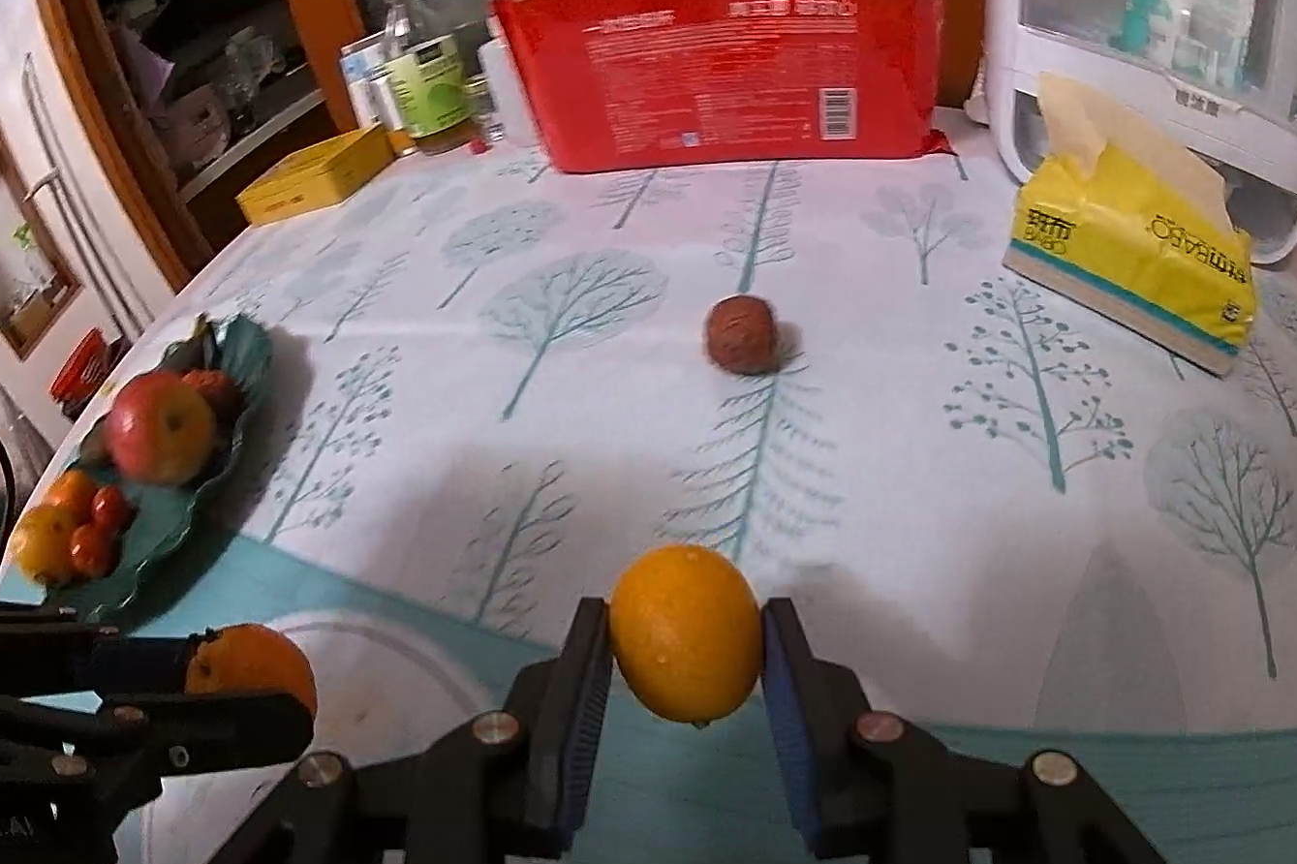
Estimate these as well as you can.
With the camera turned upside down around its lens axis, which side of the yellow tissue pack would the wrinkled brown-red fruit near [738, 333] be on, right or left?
Right.
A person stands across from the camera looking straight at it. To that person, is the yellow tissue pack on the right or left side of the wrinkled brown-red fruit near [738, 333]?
Left.
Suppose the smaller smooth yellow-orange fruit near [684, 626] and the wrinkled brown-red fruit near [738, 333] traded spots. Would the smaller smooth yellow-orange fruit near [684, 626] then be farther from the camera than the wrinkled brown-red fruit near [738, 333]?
Yes.
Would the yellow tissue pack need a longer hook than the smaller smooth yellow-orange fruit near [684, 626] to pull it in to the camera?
Yes.
